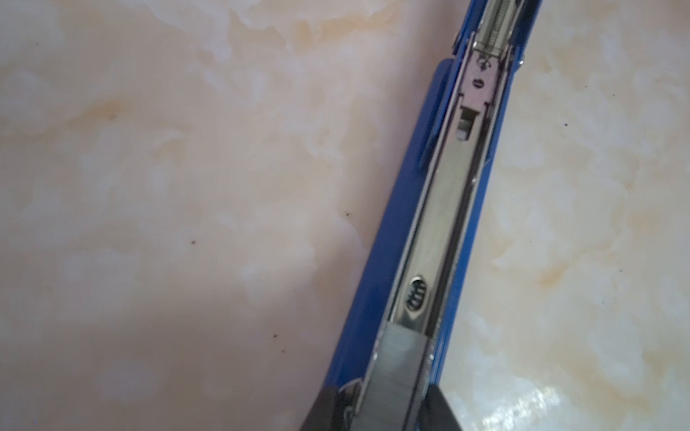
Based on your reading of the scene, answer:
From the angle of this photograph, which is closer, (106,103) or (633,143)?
(106,103)

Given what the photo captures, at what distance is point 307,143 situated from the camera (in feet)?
0.435

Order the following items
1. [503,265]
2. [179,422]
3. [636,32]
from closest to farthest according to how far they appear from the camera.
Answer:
[179,422], [503,265], [636,32]

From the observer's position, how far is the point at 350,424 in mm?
79

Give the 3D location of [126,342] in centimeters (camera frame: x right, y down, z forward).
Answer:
(-6.8, 3.8, 11.4)

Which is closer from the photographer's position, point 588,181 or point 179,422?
point 179,422

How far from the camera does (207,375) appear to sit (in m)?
0.114

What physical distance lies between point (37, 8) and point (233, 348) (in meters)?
0.134

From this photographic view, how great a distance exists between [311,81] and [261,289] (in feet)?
0.258

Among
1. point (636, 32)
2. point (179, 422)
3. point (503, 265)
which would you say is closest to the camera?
point (179, 422)

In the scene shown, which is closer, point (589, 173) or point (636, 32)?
point (589, 173)

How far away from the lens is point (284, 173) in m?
0.130

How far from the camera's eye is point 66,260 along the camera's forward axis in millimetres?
117

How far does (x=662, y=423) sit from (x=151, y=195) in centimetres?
21.7

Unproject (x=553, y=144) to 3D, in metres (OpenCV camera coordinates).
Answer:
(0.097, -0.031, 0.146)

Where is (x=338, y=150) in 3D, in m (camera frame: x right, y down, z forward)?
(-0.002, -0.024, 0.134)

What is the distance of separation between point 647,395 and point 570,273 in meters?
0.056

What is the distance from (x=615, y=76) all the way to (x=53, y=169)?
24.5cm

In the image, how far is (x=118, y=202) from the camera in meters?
0.122

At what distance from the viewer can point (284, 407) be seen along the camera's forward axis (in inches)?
4.50

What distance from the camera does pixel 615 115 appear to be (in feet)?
0.504

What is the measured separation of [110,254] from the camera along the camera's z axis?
0.118 meters
